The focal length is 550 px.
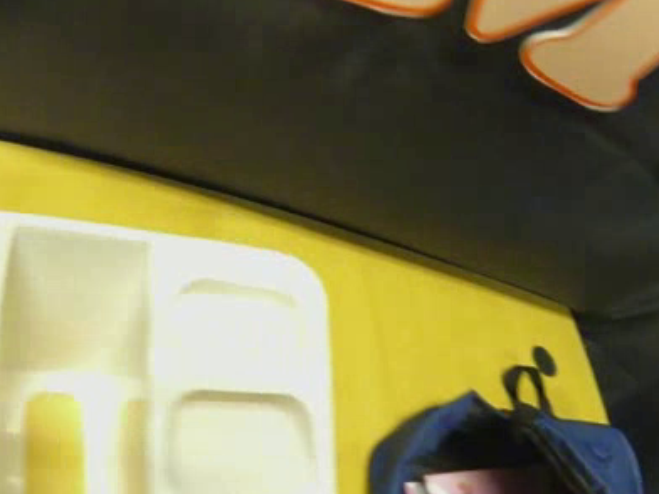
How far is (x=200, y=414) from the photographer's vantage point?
0.267 meters

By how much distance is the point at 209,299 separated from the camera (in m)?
0.297

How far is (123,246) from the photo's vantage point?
287 mm

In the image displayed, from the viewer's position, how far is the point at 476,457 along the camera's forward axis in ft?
1.739

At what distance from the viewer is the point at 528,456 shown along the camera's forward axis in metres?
0.556

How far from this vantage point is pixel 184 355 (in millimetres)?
274

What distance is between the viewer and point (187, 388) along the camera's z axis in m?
0.265
